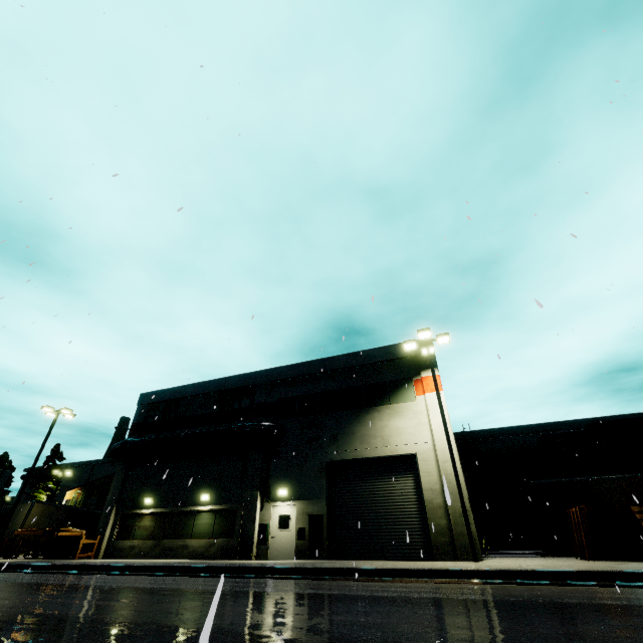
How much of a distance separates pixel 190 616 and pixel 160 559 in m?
18.2

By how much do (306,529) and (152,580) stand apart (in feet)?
27.5

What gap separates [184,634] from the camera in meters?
3.84

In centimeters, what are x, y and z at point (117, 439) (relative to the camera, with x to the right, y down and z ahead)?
(-5016, 2896, 7888)

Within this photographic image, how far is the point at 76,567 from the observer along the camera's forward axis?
518 inches

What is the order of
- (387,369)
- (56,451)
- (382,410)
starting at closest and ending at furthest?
(382,410) < (387,369) < (56,451)

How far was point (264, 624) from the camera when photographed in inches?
169

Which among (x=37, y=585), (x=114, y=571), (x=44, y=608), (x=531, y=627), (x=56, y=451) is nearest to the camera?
(x=531, y=627)

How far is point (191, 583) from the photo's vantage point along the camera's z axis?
916 centimetres

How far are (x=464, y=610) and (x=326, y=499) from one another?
1308 cm

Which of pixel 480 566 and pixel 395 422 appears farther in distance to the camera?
pixel 395 422

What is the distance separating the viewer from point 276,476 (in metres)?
18.7

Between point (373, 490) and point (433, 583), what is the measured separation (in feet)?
27.4

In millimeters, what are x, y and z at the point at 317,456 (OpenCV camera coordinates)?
(-202, 7750, 18438)

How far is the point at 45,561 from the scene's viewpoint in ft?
57.7

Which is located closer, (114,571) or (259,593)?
(259,593)

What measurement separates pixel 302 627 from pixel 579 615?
3987mm

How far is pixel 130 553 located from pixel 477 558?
19.7 m

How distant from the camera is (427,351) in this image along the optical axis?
17375 millimetres

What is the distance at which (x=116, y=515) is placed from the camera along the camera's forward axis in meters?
21.3

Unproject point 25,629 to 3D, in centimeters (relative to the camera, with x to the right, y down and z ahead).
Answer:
(-382, 398, 415)

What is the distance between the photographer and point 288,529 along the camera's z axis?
17.0m

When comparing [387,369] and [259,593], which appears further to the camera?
[387,369]
